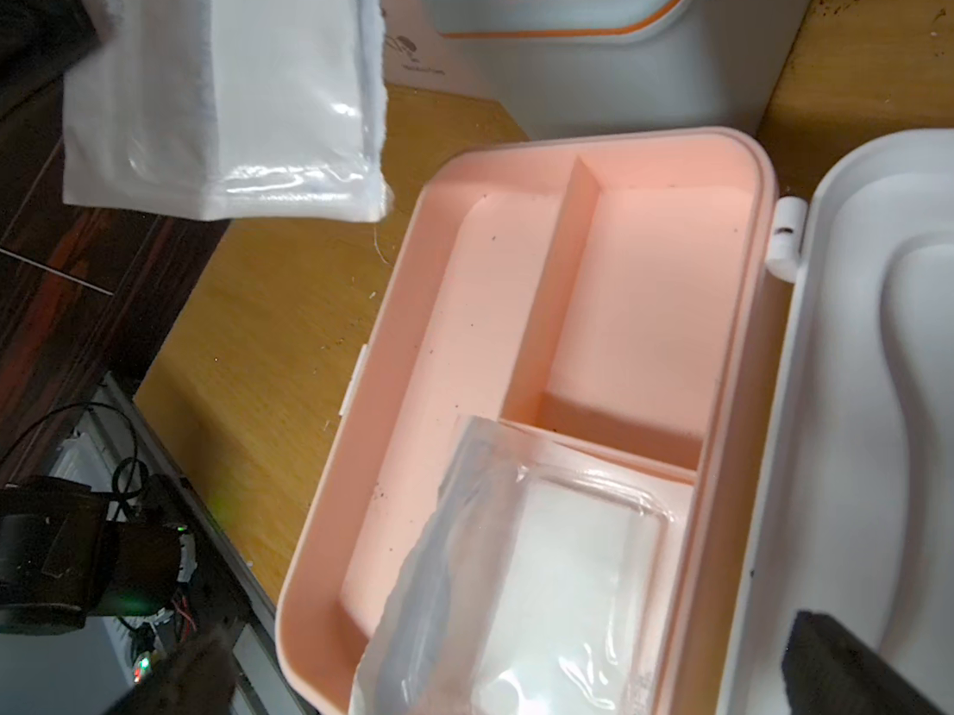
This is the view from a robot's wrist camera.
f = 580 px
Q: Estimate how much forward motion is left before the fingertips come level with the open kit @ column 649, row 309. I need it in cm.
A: 13.7 centimetres
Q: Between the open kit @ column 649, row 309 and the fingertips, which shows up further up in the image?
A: The open kit @ column 649, row 309
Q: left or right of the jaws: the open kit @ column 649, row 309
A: Right
